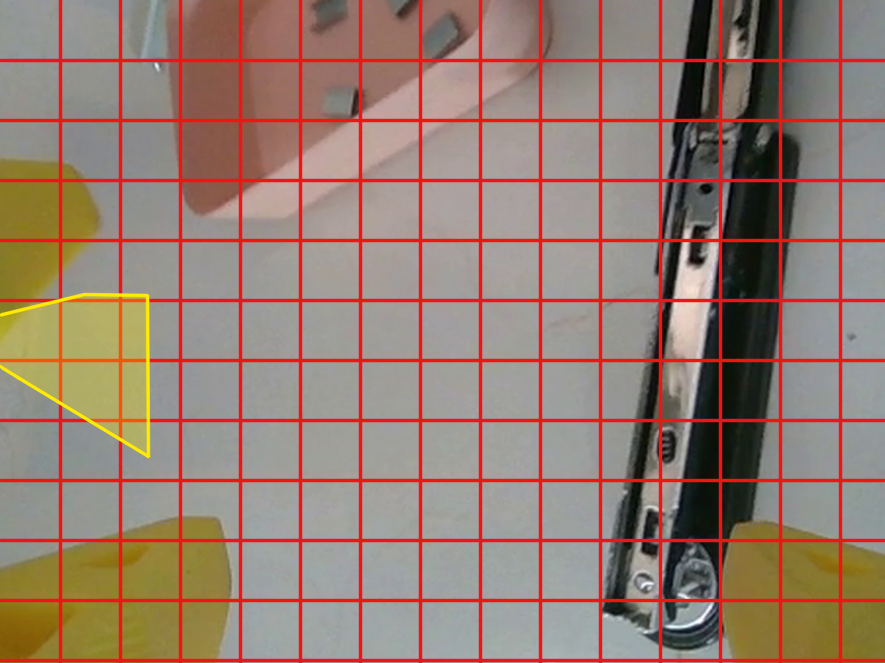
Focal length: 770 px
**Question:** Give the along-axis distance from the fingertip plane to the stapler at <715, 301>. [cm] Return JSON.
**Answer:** {"answer_cm": 11.4}

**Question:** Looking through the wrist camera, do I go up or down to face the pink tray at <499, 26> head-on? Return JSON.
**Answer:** {"answer": "up"}

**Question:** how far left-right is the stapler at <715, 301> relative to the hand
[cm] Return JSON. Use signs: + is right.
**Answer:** {"right_cm": 6.5}

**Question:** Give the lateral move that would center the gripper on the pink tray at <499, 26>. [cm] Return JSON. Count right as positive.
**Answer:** {"right_cm": 0.8}

